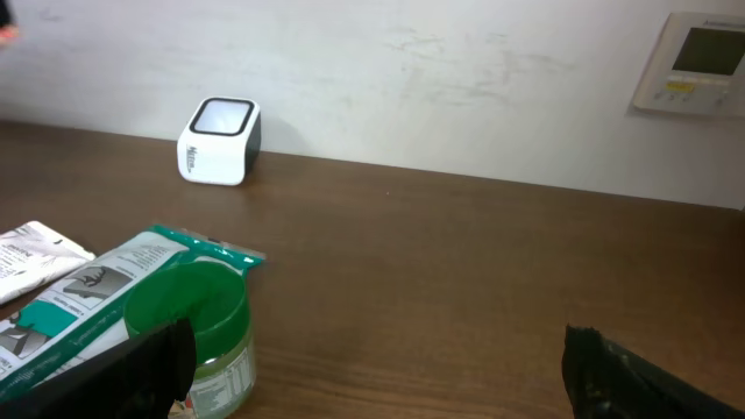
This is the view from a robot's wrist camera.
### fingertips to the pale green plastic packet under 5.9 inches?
No.

